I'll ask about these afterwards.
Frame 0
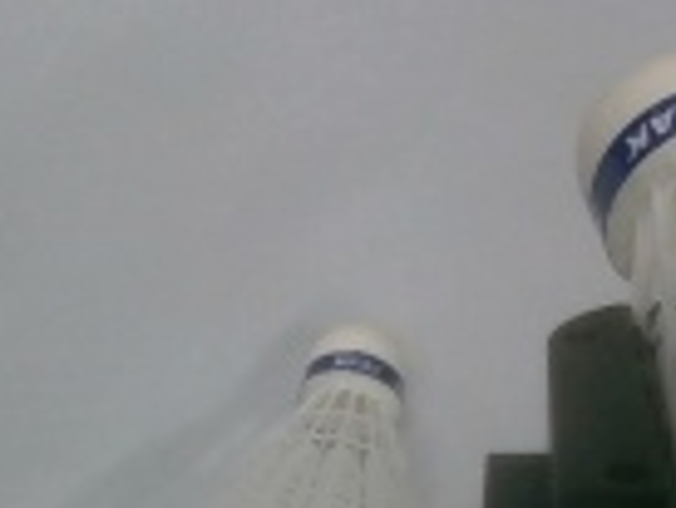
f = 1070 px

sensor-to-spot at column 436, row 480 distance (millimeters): 285
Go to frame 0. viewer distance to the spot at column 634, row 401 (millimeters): 87
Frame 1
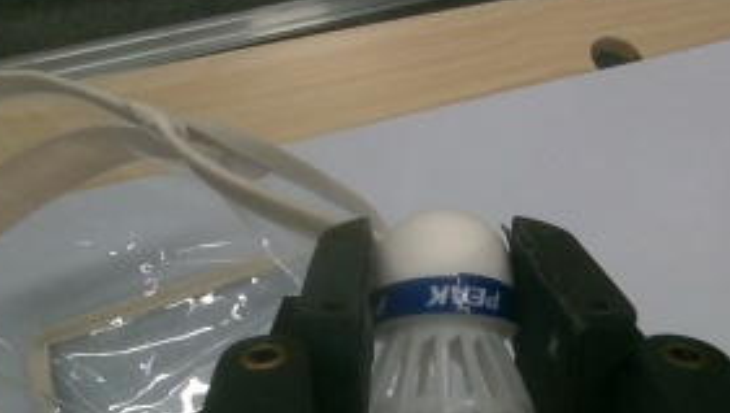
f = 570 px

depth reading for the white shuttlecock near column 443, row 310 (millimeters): 90
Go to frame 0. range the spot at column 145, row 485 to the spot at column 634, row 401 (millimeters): 202
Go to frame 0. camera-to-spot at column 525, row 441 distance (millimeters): 295
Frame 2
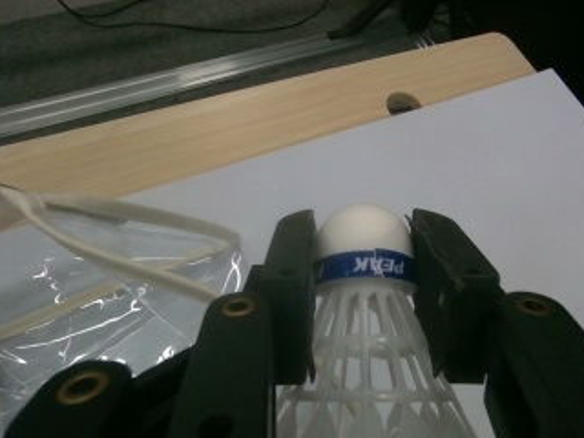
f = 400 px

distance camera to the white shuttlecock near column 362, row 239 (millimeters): 95
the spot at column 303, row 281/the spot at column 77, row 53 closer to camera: spot at column 303, row 281
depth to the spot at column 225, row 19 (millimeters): 1408
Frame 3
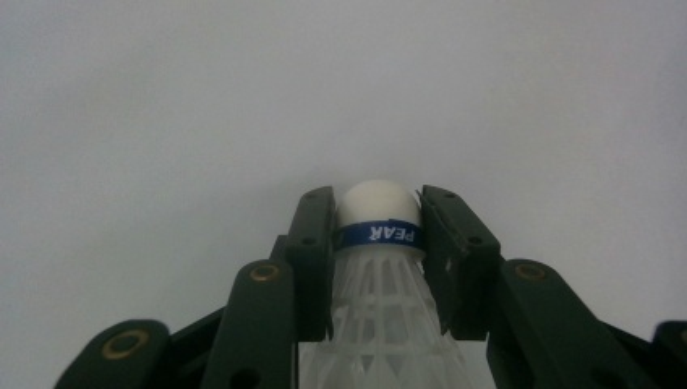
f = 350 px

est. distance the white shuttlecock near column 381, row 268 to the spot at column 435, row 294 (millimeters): 15
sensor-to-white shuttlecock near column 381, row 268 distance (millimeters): 85
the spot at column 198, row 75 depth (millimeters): 117
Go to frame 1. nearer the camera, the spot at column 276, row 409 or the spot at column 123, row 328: spot at column 276, row 409
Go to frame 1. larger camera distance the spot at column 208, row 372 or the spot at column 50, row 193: spot at column 208, row 372
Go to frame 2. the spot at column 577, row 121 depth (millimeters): 507
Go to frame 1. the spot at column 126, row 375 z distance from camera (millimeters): 305
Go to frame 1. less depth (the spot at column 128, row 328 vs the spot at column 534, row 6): spot at column 128, row 328
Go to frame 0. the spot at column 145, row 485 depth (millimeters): 272
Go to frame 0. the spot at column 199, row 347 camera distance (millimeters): 291
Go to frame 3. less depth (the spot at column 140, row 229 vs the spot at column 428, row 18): spot at column 140, row 229
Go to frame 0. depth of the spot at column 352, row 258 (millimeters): 311
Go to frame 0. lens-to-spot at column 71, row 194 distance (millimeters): 303
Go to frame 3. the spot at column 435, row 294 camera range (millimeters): 87
